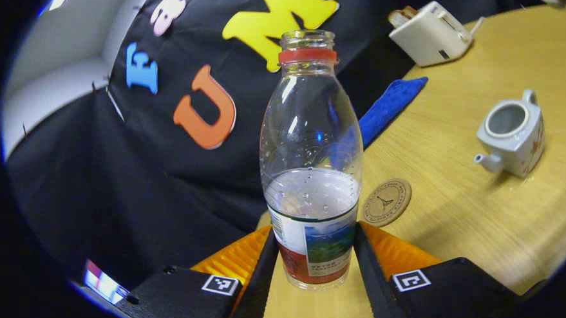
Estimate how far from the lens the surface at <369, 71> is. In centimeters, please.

~52.9 cm.

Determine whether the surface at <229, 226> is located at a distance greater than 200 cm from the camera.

No.

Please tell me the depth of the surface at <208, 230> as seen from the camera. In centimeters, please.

~80.3 cm.

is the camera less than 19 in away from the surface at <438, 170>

Yes.

